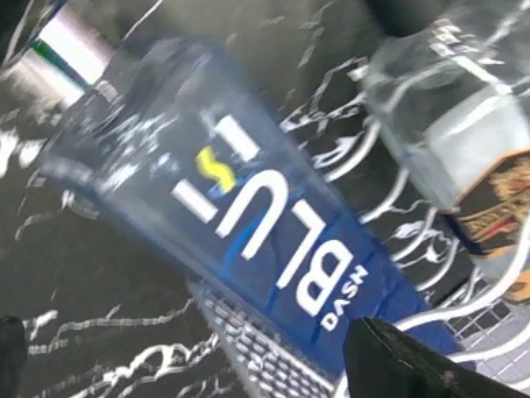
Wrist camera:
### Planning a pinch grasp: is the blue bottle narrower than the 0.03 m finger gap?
No

